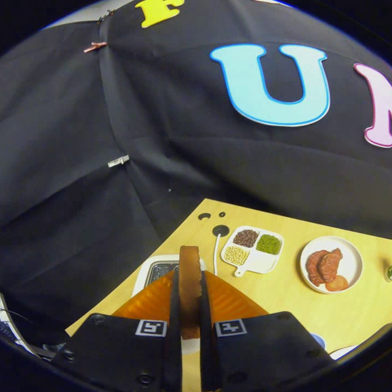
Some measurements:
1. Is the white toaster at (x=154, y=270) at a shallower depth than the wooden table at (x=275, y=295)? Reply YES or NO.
YES
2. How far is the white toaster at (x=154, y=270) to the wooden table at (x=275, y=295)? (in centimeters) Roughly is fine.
29 centimeters
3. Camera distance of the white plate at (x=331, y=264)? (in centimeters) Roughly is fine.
33 centimeters
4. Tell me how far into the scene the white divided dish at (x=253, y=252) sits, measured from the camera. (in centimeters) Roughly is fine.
45 centimeters
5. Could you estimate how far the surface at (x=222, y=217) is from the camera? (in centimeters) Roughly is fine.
64 centimeters
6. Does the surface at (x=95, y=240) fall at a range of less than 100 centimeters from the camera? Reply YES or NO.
YES
